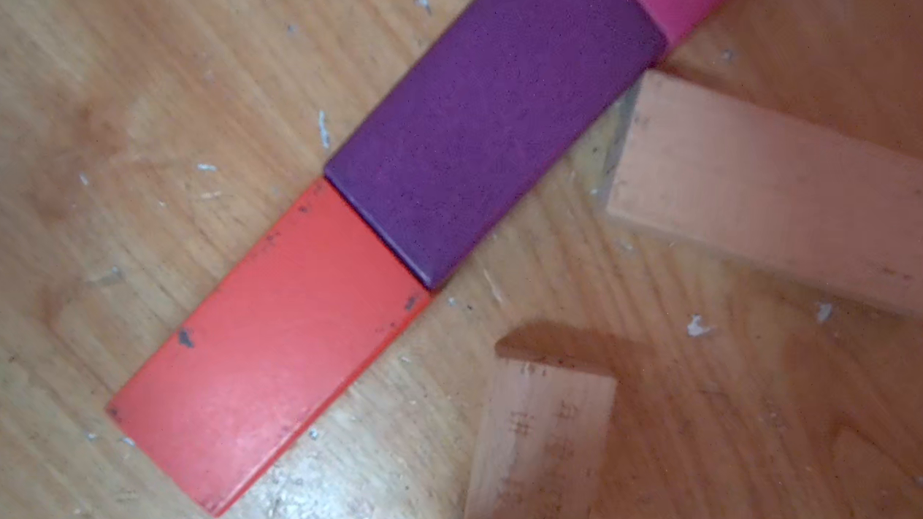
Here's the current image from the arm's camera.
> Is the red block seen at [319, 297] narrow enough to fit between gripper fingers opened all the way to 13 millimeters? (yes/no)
No.
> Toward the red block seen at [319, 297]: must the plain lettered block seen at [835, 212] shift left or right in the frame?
Left.
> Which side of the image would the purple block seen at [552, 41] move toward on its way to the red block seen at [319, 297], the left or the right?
Left.
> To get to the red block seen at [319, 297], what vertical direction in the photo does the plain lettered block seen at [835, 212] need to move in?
Down.
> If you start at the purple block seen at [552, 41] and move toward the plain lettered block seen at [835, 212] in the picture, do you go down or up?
Down.
